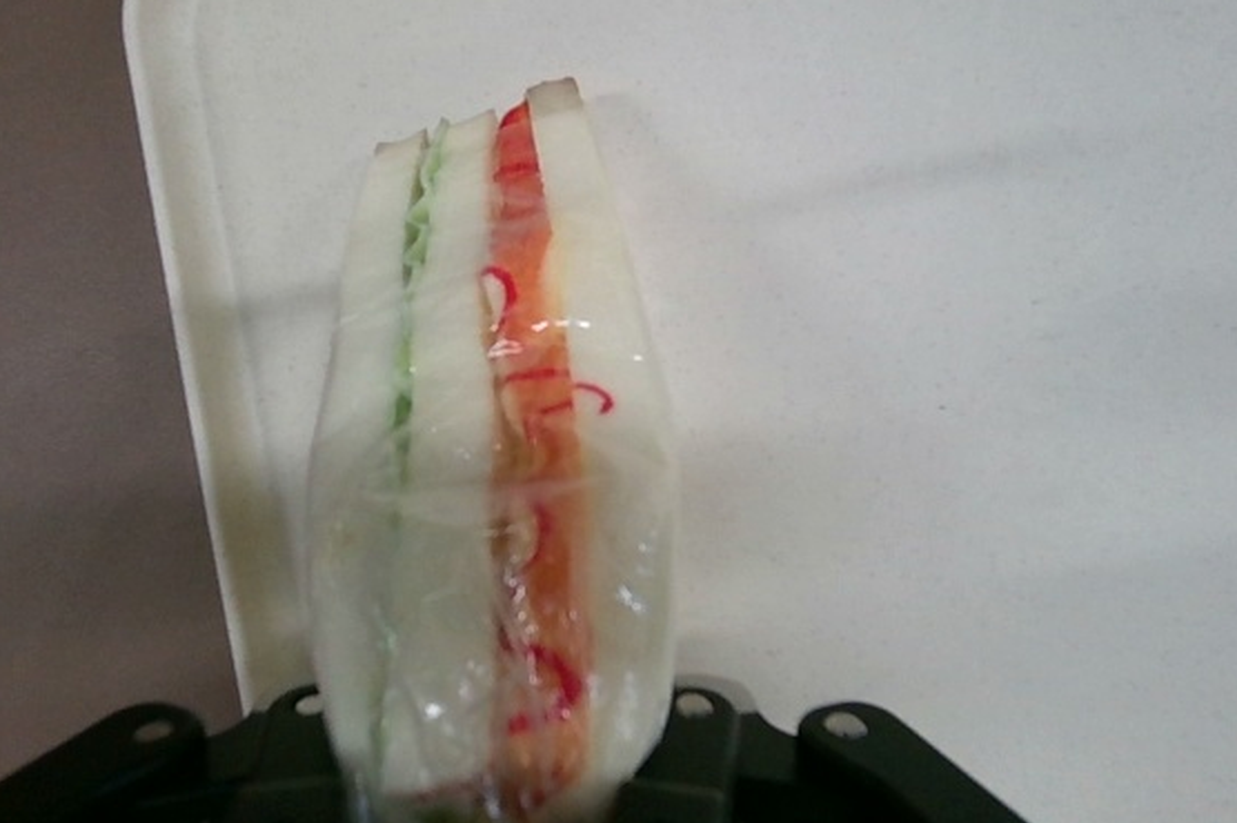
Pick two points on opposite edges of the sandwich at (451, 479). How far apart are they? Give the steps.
Real size ≈ 5.2 cm
Opposite edges: (310, 479), (675, 479)
Apparent size = 675 - 310 = 365 px
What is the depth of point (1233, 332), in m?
0.186
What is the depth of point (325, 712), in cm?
11.0
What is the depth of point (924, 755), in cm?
10.5
